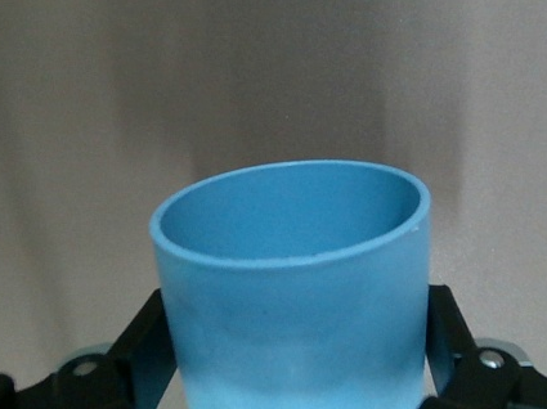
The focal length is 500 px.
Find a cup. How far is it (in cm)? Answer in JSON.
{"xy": [291, 263], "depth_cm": 11.3}
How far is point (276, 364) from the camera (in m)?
0.117
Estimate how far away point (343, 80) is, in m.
0.208
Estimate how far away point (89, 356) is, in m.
0.116
